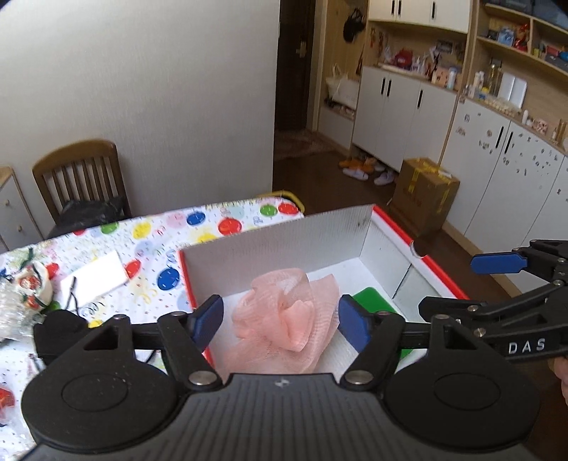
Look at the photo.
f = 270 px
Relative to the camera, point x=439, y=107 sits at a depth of 1470 mm.
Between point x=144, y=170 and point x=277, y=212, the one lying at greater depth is point x=144, y=170.
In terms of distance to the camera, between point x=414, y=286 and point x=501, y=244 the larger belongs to point x=501, y=244.
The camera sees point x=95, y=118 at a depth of 811 mm.
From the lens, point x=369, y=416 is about 45 mm away.
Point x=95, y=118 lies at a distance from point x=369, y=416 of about 1213 mm.
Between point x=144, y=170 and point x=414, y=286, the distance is 1149 mm.
